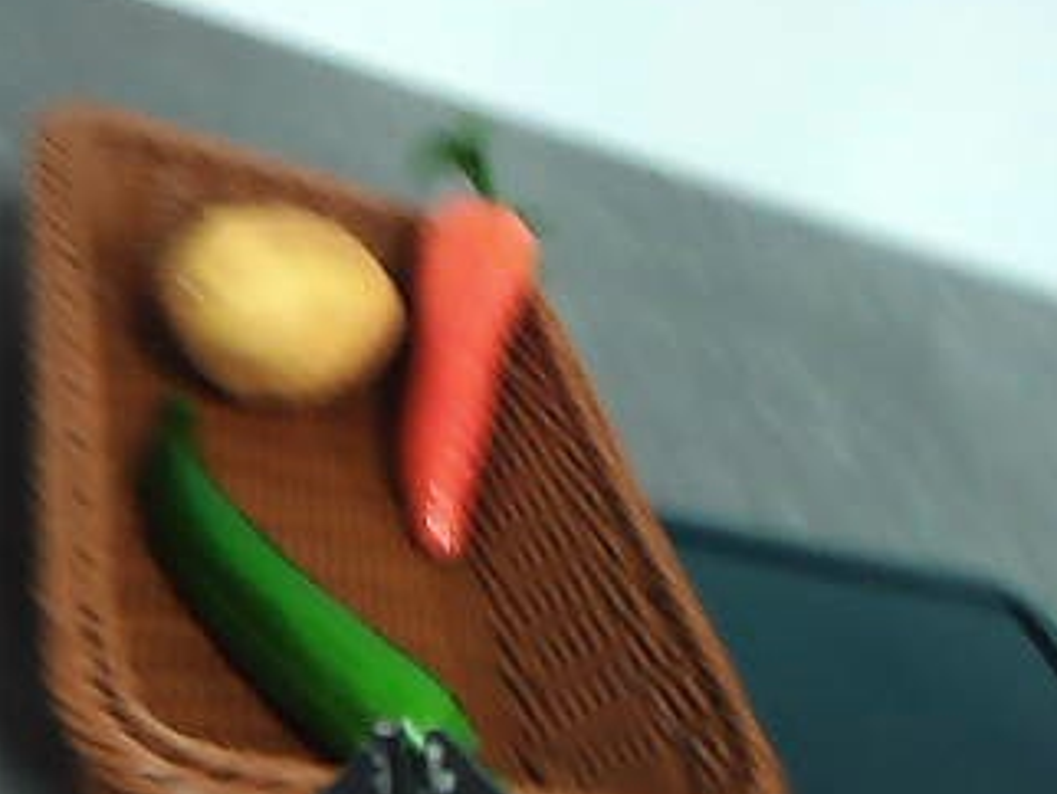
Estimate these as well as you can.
Can I get the width of the tan potato?
=> 7.7 cm
Tell me which of the green pepper and the orange carrot is more distant from the lens.
=> the orange carrot
the brown wicker basket or the tan potato nearer to camera
=> the brown wicker basket
